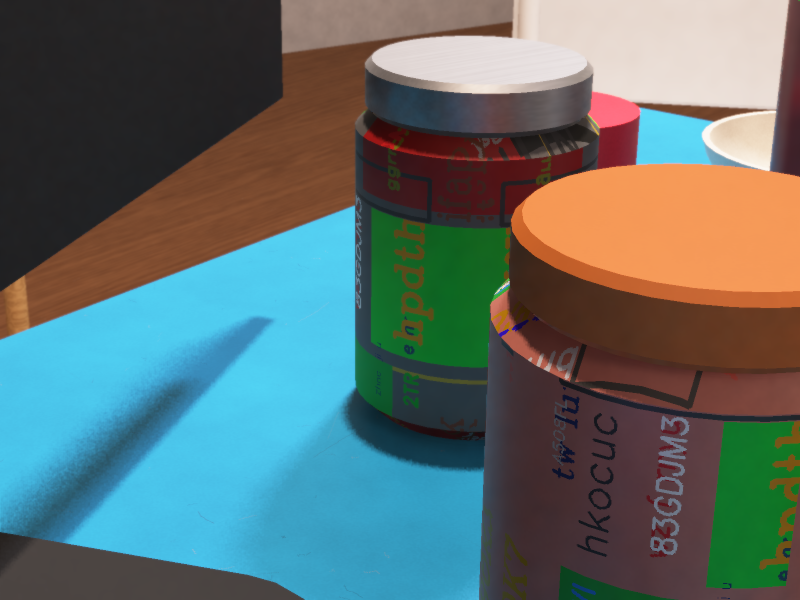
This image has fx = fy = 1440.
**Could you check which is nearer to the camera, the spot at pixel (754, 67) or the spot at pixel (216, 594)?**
spot at pixel (216, 594)

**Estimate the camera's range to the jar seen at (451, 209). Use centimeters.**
40.0

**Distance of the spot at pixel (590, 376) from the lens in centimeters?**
25.0

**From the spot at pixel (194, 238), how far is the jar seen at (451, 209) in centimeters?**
252.9

